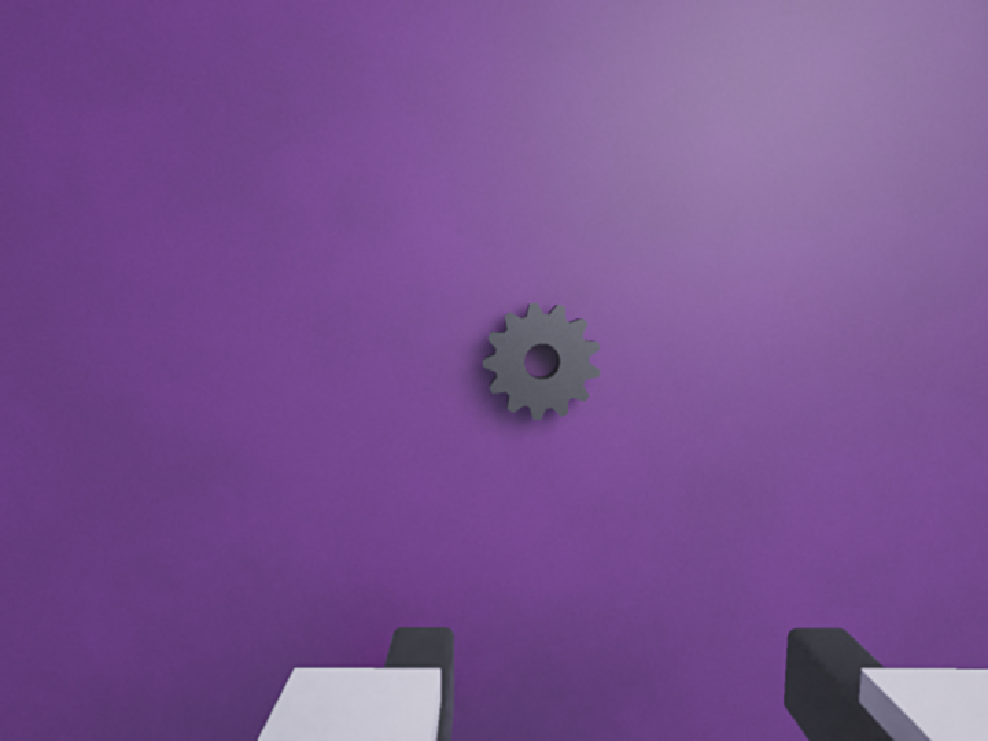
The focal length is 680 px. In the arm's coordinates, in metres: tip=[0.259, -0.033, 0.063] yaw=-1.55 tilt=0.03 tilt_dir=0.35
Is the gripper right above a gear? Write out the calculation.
Gear: at (564, 368)
Where the gripper would land: (577, 549)
Error right in the picture ≈ -0.005 m
Error up in the picture ≈ 0.050 m
Picture right, in the arm's axes = (cos(yaw), sin(yaw)) = (cos(-1.55), sin(-1.55)) = (0.021, -1.000)
Picture up, in the arm's axes = (-sin(yaw), cos(yaw)) = (1.000, 0.021)
Move = error right × picture right + error up × picture up = -0.005 × (0.021, -1.000) + 0.050 × (1.000, 0.021) = (0.050, 0.006) m
New position = tip + move = (0.259, -0.033) + (0.050, 0.006) = (0.309, -0.027) m
Distance to move = √(0.050² + 0.006²) = 0.050 m
Lined up (within 0.02 m)? 0.050 ≥ 0.02, so no
